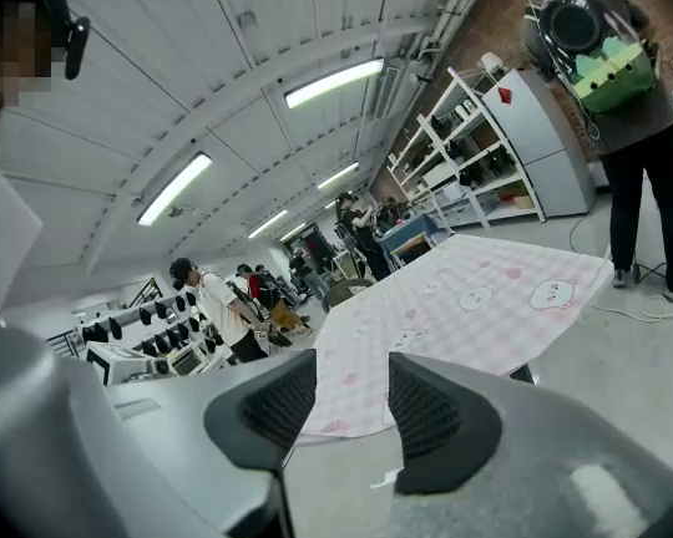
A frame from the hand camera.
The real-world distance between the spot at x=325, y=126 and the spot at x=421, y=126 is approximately 1.6 m.
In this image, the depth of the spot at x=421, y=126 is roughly 2.2 m.
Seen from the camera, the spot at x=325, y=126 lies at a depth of 2.7 m.
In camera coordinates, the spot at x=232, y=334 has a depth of 1.4 m.
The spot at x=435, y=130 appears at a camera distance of 2.1 m.
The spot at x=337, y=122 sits 2.8 m from the camera.
